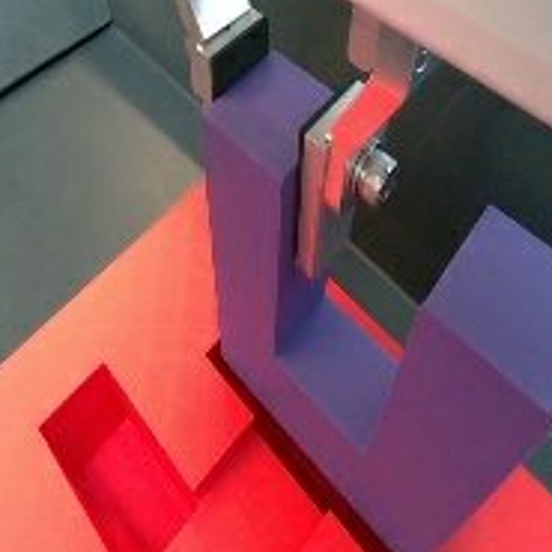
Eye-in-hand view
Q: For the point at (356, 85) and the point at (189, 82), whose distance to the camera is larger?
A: It would be the point at (189, 82).
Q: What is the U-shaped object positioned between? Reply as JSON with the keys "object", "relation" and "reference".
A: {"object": "U-shaped object", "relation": "one arm is between", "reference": "the two gripper fingers"}
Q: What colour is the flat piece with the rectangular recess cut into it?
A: Red
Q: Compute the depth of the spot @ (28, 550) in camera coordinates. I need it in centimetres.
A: I'd estimate 17 cm.
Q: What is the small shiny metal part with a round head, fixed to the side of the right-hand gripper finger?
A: It is a bolt or screw.
